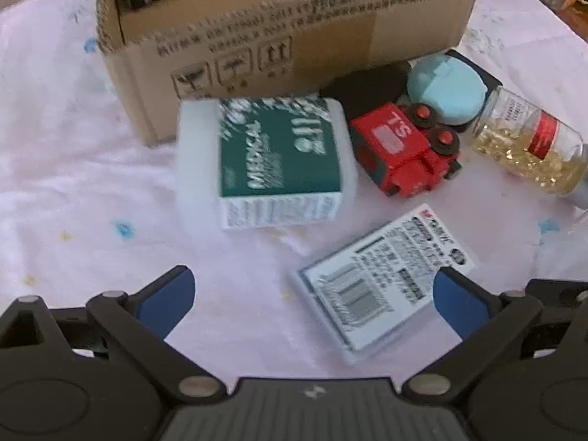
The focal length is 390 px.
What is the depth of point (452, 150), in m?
0.21
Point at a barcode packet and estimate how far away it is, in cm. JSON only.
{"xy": [384, 288], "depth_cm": 17.8}
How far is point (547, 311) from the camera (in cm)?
8.3
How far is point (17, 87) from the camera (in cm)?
23.6
